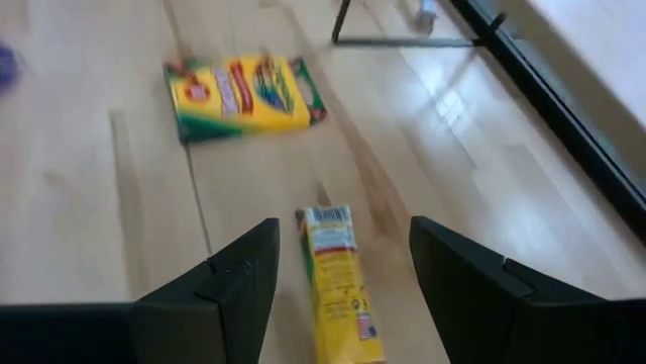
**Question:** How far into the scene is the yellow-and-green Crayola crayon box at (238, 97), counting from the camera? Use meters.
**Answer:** 0.249m.

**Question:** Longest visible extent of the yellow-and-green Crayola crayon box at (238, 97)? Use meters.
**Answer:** 0.113m.

